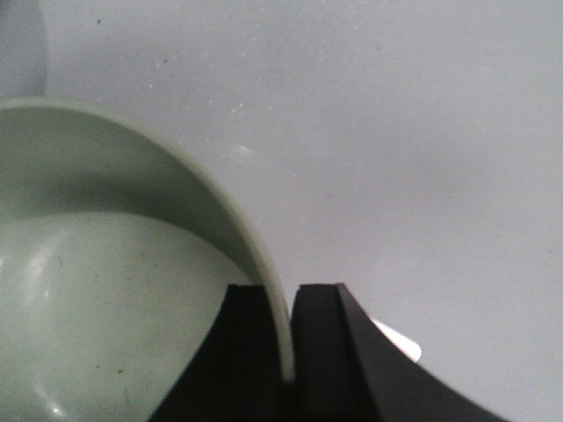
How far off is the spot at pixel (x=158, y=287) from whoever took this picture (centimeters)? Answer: 15.7
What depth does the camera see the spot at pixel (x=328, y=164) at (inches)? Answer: 6.9
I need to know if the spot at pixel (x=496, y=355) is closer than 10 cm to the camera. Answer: No.
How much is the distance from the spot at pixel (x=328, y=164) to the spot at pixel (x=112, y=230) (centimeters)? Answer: 8.6
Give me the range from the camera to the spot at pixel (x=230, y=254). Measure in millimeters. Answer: 162
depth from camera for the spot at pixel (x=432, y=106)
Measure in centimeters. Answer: 17.1
